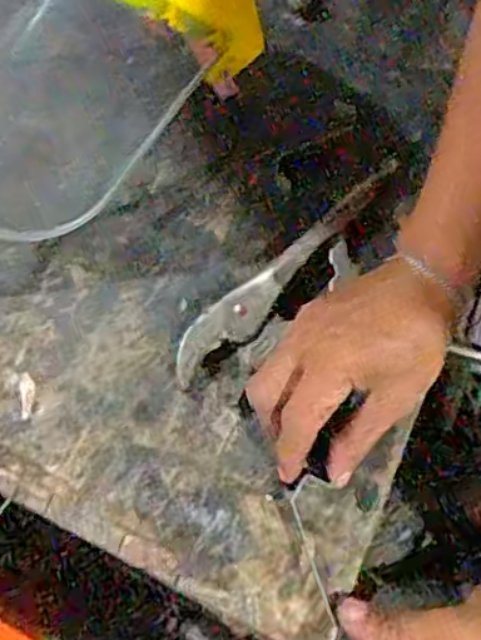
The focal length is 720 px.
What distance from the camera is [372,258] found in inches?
19.68

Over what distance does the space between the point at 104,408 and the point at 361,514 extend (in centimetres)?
16.8

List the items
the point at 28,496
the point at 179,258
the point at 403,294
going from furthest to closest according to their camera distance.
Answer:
1. the point at 179,258
2. the point at 28,496
3. the point at 403,294

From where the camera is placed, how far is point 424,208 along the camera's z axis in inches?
16.38

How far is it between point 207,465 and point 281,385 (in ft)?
0.262

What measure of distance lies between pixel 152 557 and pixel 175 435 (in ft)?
0.226

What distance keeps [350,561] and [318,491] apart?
41 millimetres

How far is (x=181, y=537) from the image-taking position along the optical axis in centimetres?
43.7

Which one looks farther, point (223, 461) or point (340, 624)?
point (223, 461)

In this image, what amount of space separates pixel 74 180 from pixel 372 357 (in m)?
0.269

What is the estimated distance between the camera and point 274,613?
42.0 cm

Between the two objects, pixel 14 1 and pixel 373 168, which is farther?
pixel 373 168

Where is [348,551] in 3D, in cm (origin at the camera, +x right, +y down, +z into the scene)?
(6.2, 12.8, 42.9)

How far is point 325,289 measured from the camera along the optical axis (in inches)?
19.34

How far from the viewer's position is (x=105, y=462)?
455mm

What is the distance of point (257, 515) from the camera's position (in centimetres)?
44.1

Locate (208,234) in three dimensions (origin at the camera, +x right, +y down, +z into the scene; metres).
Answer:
(-0.023, -0.062, 0.519)

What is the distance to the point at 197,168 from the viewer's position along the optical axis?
539 mm

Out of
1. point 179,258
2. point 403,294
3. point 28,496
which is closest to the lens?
point 403,294

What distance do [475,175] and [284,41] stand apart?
0.862 feet

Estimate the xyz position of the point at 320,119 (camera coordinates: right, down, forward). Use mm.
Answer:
(63, -159, 554)

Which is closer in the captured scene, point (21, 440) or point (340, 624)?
point (340, 624)

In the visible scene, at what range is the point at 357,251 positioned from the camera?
500 millimetres
